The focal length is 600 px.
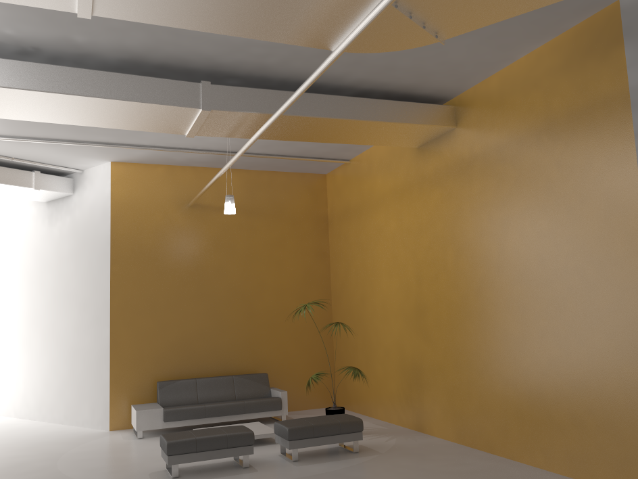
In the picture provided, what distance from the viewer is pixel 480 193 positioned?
24.2ft

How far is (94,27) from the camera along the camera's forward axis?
5.69 metres

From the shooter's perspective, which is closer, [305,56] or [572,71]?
[572,71]

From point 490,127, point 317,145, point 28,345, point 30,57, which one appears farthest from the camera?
point 28,345

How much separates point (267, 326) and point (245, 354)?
65 centimetres

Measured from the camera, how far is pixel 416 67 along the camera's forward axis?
22.6 ft

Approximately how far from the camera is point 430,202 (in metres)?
8.42

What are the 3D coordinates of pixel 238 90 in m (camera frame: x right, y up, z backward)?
(-0.91, 1.68, -6.76)

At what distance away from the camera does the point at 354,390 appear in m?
10.6

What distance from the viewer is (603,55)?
18.6 ft

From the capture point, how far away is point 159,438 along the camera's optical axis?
8.99 metres

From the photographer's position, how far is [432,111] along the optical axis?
25.4 ft

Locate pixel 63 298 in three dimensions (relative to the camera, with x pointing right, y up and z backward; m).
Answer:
(-4.64, -1.08, -10.97)

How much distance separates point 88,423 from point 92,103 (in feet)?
20.2

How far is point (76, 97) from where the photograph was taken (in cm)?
616

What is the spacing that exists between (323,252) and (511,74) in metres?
5.67

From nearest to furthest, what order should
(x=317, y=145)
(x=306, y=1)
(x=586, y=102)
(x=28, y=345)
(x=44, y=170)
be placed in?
(x=306, y=1), (x=586, y=102), (x=317, y=145), (x=44, y=170), (x=28, y=345)

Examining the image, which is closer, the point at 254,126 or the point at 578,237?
the point at 578,237

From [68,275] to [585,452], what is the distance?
29.2ft

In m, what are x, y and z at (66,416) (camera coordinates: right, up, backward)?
(-4.44, -3.11, -10.63)

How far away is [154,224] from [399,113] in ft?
16.7

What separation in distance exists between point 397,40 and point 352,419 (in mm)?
4596

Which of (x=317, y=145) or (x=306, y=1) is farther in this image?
(x=317, y=145)
